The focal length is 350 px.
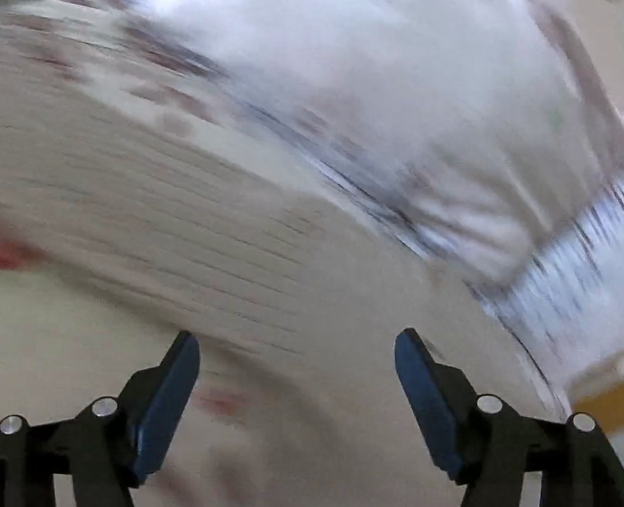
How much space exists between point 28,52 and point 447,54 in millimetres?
311

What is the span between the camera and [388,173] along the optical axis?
0.305 metres

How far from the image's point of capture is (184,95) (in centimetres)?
24.4

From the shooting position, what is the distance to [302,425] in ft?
0.554

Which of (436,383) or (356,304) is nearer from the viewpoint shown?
(436,383)

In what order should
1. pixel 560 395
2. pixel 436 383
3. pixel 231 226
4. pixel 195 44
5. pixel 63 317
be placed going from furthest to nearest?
pixel 560 395, pixel 195 44, pixel 231 226, pixel 63 317, pixel 436 383

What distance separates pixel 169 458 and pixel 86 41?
0.285 meters

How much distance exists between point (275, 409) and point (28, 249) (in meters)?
0.141

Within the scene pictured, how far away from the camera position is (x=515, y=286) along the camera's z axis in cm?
44.7

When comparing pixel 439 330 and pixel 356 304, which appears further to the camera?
pixel 439 330

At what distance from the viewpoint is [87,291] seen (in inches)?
5.11

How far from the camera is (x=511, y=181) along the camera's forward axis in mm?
304

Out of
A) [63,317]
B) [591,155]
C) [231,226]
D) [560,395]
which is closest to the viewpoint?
[63,317]

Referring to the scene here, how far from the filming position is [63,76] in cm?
16.6

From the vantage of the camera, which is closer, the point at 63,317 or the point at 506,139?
the point at 63,317

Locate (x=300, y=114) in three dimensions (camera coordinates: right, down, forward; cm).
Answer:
(-0.9, -11.6, 27.8)

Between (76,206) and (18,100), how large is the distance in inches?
3.43

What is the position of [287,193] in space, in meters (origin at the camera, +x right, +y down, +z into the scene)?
(-0.019, -0.047, 0.271)

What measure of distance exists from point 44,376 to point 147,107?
7.24 inches

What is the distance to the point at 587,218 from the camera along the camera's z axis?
39.5cm

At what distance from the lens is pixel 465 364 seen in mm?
326

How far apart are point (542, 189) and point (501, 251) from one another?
86 mm

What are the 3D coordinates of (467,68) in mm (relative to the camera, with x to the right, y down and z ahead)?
(127, -148, 236)
